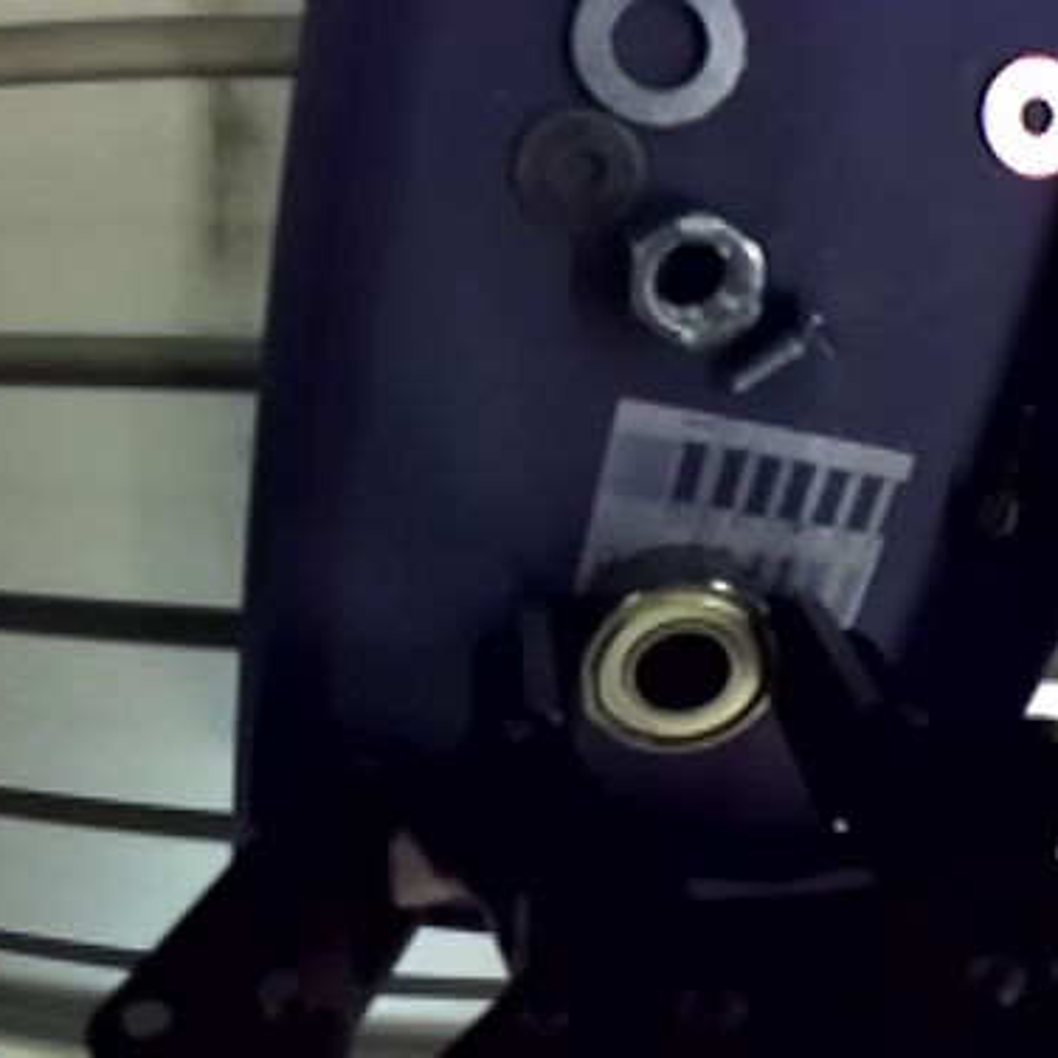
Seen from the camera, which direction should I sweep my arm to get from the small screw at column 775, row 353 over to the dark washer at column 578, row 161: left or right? left
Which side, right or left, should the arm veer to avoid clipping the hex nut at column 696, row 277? left
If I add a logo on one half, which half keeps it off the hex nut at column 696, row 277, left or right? left
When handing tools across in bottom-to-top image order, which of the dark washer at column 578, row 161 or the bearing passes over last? the dark washer
